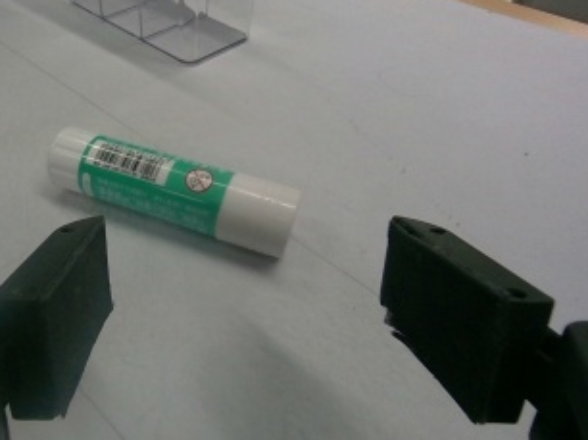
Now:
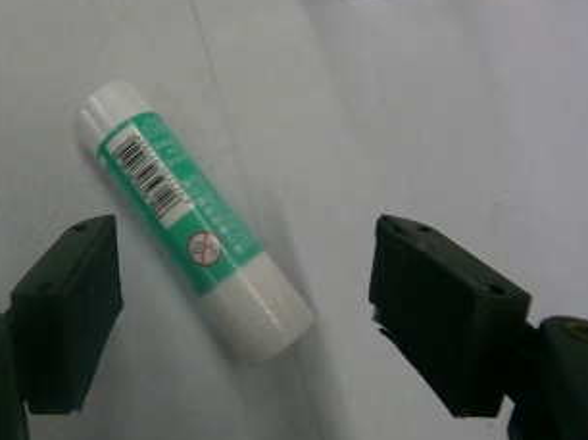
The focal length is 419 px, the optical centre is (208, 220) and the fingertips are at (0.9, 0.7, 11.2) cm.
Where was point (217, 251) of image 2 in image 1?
[209, 177]
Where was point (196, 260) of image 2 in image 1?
[197, 189]
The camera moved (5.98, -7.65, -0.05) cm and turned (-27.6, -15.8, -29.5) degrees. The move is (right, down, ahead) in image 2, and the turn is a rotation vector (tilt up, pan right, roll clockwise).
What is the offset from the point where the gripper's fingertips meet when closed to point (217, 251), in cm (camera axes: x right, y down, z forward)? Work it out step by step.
In image 1: (209, 177)
Lens distortion: small
Without the rotation = (209, 177) rotated by (27.6, 15.8, 29.5) degrees = (423, -13)
Shift in y = -13 - 251 = -264 px
Pixels from centre = -13 - 220 = -233 px
Depth = (focal length · move down - pixels from centre · move ahead) / shift = (419 · (-7.65) - (-233) · (-0.05)) / (-264) = (-3205.35 - 11.65) / (-264) = -3217 / (-264) = 12.2 cm
Right of the camera = (x - centre x) · depth / focal length = (217 - 208) · 12.2 / 419 = 0.3 cm
Down from the camera = (y - centre y) · depth / focal length = (251 - 220) · 12.2 / 419 = 0.9 cm
Offset = (right, down, depth) - fingertips = (0.3, 0.9, 12.2) - (0.9, 0.7, 11.2) = (-0.6, 0.2, 1.0) cm
Is that point where the fingertips would close? maybe
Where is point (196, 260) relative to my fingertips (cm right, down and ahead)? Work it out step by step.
In image 1: (197, 189)
Lens distortion: small
Without the rotation = (197, 189) rotated by (27.6, 15.8, 29.5) degrees = (400, -5)
Shift in y = -5 - 260 = -265 px
Pixels from centre = -5 - 220 = -225 px
Depth = (focal length · move down - pixels from centre · move ahead) / shift = (419 · (-7.65) - (-225) · (-0.05)) / (-265) = (-3205.35 - 11.25) / (-265) = -3216.6 / (-265) = 12.1 cm
Right of the camera = (x - centre x) · depth / focal length = (196 - 208) · 12.1 / 419 = -0.3 cm
Down from the camera = (y - centre y) · depth / focal length = (260 - 220) · 12.1 / 419 = 1.2 cm
Offset = (right, down, depth) - fingertips = (-0.3, 1.2, 12.1) - (0.9, 0.7, 11.2) = (-1.2, 0.5, 0.9) cm
Is that point where the fingertips would close? maybe
